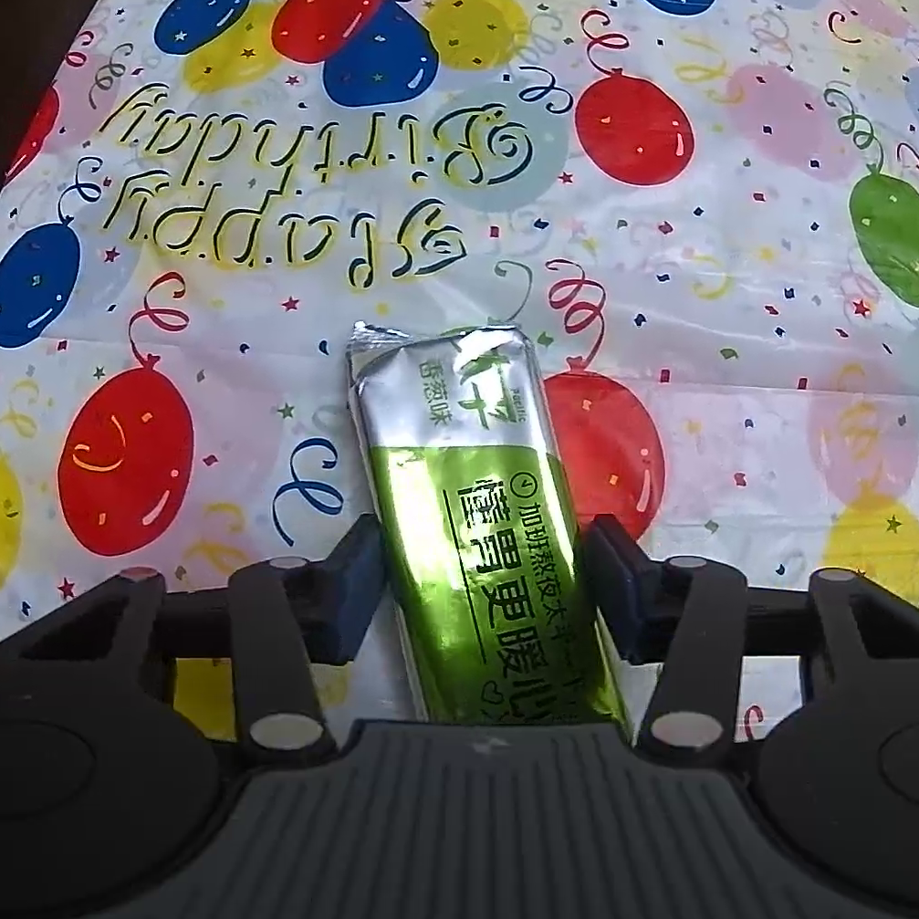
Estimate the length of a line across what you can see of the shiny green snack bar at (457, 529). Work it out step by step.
True size ≈ 4.1 cm
Opposite edges: (386, 546), (571, 504)
Size in pixels = √((571 − 386)² + (546 − 504)²) = 190 px
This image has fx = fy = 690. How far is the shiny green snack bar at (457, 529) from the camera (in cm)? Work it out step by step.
Distance = focal length × true size ÷ size in pixels = 690 × 4.1 ÷ 190 = 14.9 cm
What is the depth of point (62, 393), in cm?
17.7
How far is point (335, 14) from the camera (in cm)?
22.5
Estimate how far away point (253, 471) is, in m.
0.172
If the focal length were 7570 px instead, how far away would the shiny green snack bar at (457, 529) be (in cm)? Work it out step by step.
Distance = focal length × true size ÷ size in pixels = 7570 × 4.1 ÷ 190 = 163.4 cm
